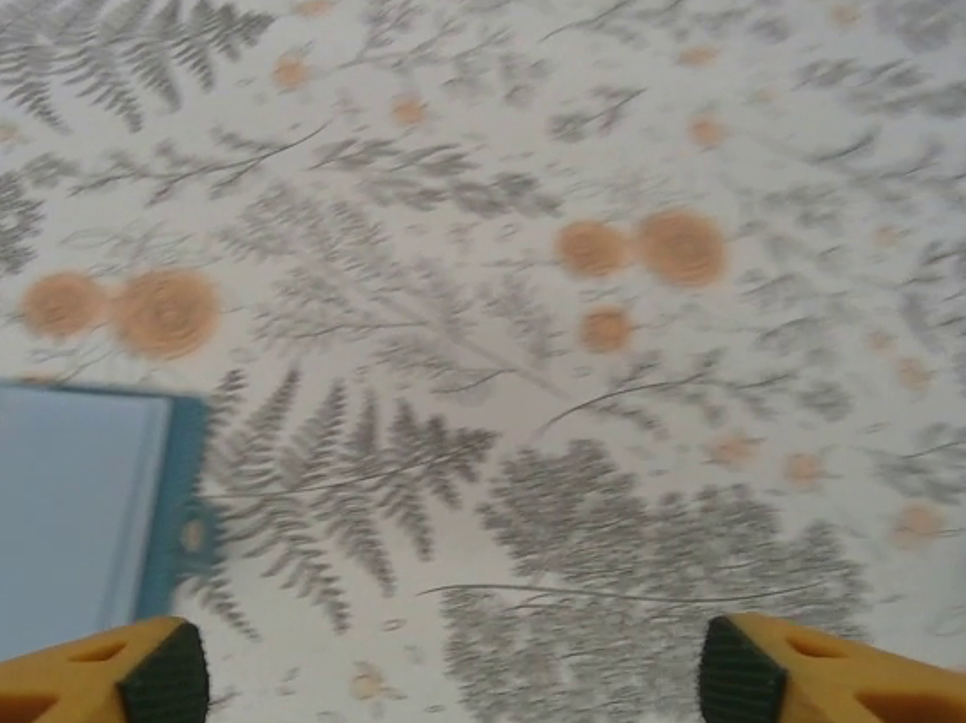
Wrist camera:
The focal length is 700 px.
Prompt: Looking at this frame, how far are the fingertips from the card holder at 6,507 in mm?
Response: 210mm

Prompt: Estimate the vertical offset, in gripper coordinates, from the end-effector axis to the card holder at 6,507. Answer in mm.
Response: down: 67mm

